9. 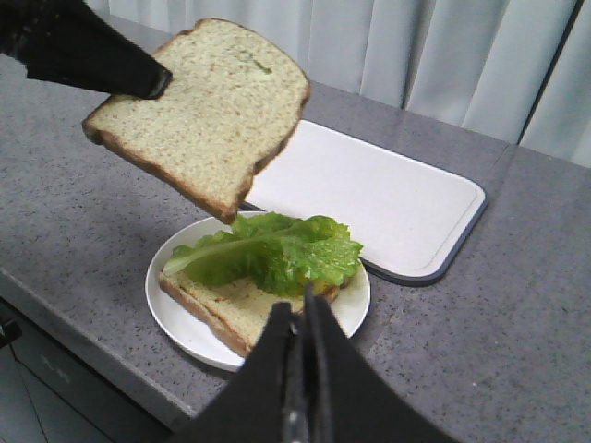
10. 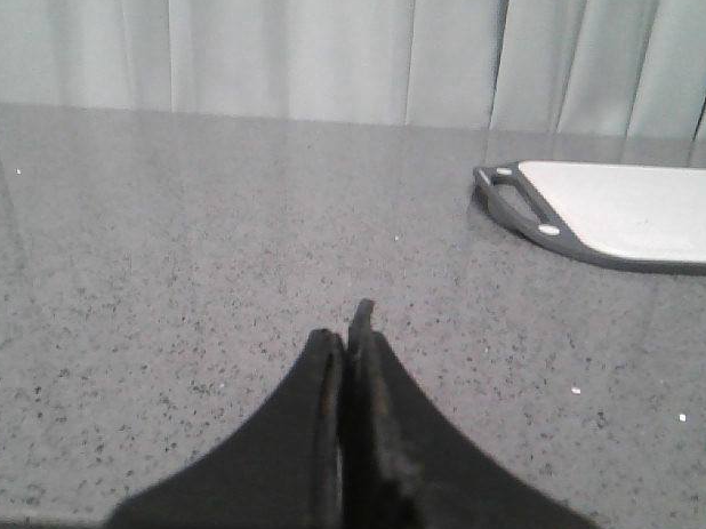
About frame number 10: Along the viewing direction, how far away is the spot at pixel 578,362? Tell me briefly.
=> I'd estimate 10.9 inches.
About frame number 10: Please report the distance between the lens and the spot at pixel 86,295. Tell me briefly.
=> Approximately 12.3 inches.
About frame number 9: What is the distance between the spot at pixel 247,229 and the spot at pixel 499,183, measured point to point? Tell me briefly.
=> It comes to 14.9 inches.
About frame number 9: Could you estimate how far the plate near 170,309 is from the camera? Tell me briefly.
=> Roughly 14.1 inches from the viewpoint.
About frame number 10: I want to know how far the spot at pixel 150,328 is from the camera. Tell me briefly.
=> Roughly 11.3 inches.
